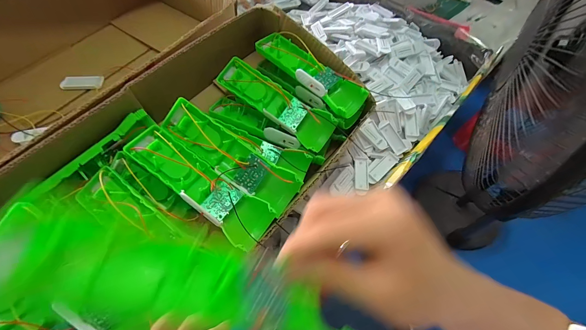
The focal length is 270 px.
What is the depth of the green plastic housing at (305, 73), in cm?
35.8
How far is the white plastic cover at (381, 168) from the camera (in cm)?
40.7
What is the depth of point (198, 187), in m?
0.26
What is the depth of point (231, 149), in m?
0.28
